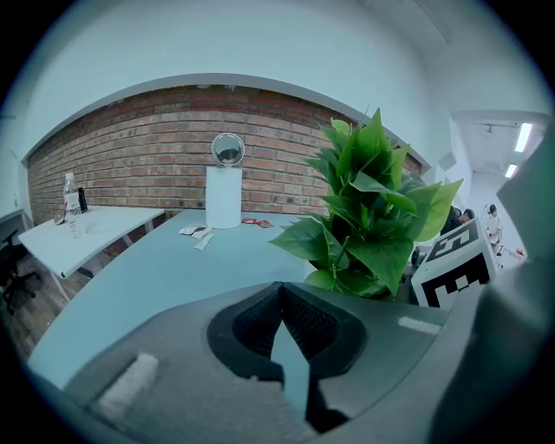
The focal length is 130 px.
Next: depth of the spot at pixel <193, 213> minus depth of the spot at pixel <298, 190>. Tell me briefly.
Estimated -171 millimetres.

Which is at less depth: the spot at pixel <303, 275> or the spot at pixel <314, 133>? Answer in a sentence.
The spot at pixel <303, 275> is nearer.

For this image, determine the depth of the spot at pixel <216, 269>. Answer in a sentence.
I'd estimate 252 millimetres.

